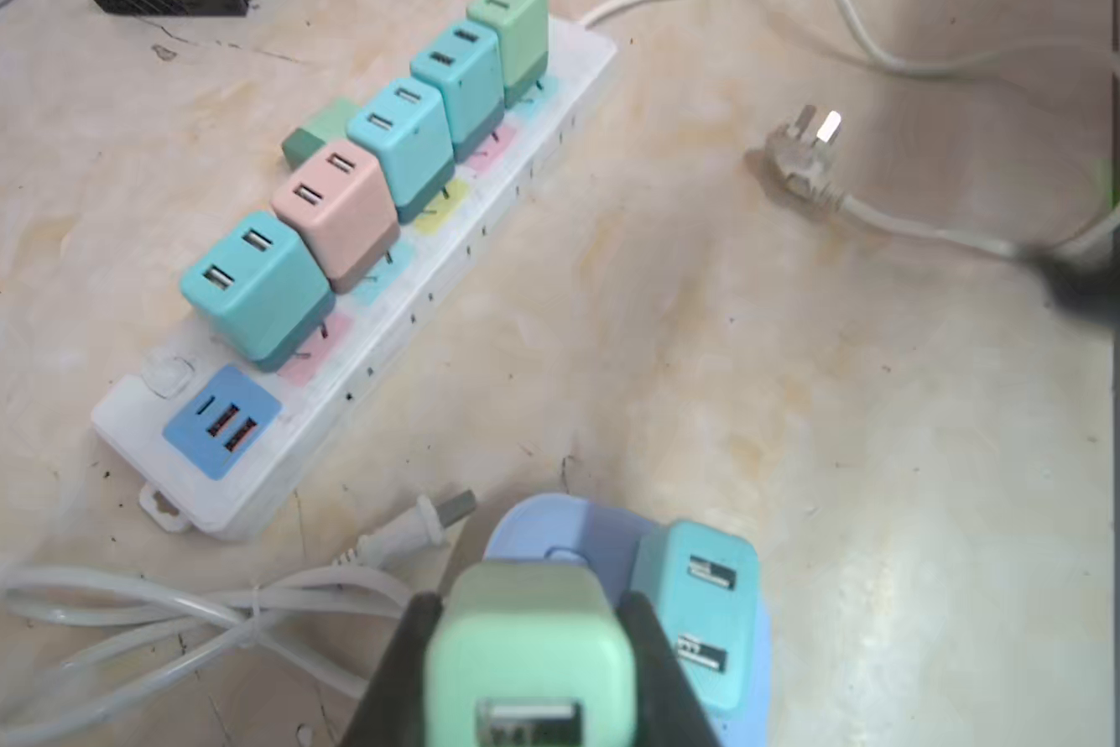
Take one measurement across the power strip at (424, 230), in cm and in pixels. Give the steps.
Real span ≈ 31.1 cm
Edge pixels: (139, 503), (616, 48)
Apparent span = √((616 - 139)² + (503 - 48)²) = 659 px
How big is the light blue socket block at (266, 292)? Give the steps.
Real span ≈ 4.6 cm
Edge pixels: (218, 242), (306, 334)
Apparent span = √((306 - 218)² + (334 - 242)²) = 127 px
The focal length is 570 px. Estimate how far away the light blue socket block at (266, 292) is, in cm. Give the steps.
Depth = focal length · real span / apparent span = 570 · 4.6 / 127 = 20.6 cm
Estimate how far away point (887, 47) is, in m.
0.361
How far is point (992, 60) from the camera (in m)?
0.351
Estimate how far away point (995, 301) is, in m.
0.271
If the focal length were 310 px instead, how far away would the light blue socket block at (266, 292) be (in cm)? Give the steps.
Depth = focal length · real span / apparent span = 310 · 4.6 / 127 = 11.2 cm
